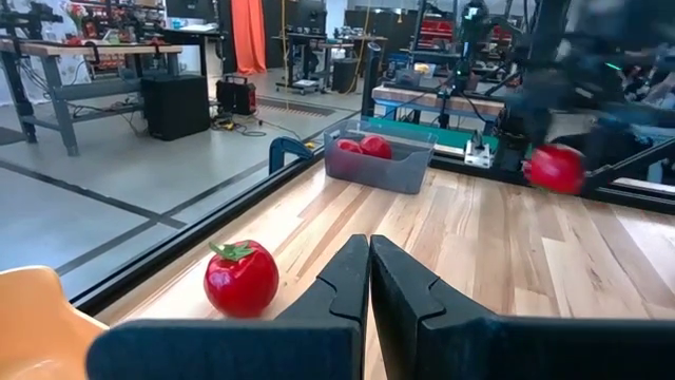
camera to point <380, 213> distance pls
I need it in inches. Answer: 21 inches
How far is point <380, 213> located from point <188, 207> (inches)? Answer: 82 inches
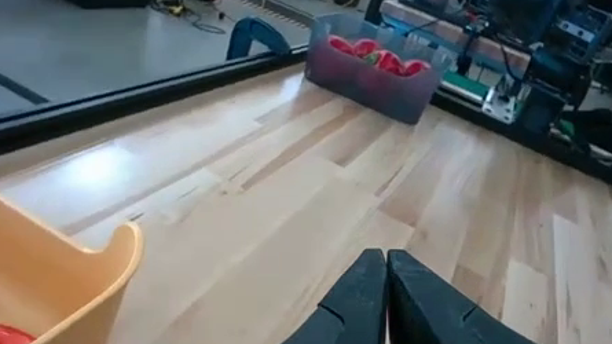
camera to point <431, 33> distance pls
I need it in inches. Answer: 68 inches
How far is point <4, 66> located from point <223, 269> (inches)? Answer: 101 inches
